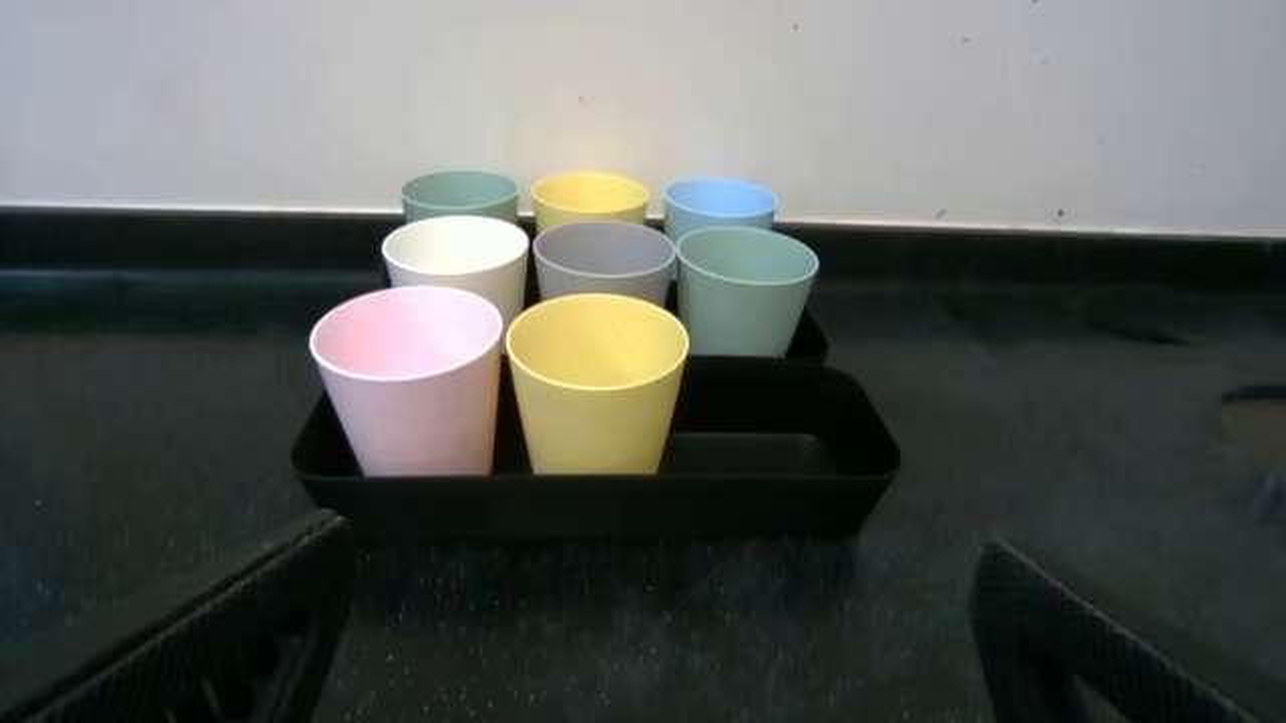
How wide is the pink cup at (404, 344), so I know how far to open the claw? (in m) 0.064 m.
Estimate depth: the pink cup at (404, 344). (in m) 0.297 m.
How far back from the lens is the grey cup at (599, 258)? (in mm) 368 mm.
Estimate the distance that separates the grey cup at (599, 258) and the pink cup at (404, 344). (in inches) 4.8 in.
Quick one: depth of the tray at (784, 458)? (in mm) 342 mm.
